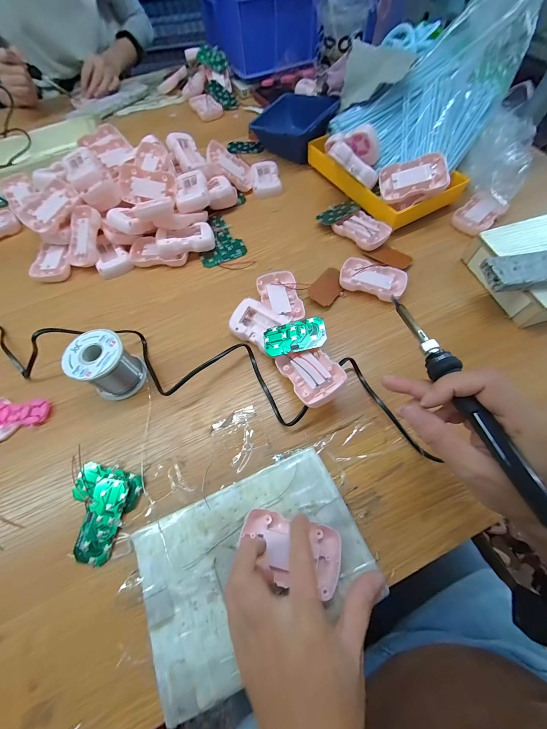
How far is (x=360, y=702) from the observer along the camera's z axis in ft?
0.573

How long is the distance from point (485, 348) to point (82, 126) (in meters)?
0.853

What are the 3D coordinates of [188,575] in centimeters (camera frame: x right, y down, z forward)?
(-7.8, 19.3, 25.5)

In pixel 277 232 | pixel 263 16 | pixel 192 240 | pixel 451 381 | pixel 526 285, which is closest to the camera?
pixel 451 381

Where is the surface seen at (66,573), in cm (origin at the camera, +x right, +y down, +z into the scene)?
(-19.7, 19.9, 26.4)

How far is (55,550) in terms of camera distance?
273 mm

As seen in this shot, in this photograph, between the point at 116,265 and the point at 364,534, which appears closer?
the point at 364,534

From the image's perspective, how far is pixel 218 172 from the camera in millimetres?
473

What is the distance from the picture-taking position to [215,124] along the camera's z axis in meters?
0.632

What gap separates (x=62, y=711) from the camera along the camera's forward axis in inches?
8.81

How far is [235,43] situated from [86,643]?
1.029 meters

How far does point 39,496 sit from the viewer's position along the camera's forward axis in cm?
29.6

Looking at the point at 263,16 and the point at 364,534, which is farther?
the point at 263,16

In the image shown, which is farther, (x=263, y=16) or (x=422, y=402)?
(x=263, y=16)

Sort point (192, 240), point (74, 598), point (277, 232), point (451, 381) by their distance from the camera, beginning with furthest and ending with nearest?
point (277, 232), point (192, 240), point (74, 598), point (451, 381)

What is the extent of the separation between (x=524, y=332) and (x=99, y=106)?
0.990 meters

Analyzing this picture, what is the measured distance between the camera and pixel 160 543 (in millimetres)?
264

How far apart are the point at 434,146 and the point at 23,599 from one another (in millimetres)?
754

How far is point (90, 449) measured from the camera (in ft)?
1.033

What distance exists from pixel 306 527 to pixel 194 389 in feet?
0.654

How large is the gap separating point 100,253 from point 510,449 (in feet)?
1.838

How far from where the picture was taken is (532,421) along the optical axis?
174mm

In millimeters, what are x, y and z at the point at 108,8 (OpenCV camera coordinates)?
(-437, -944, 736)
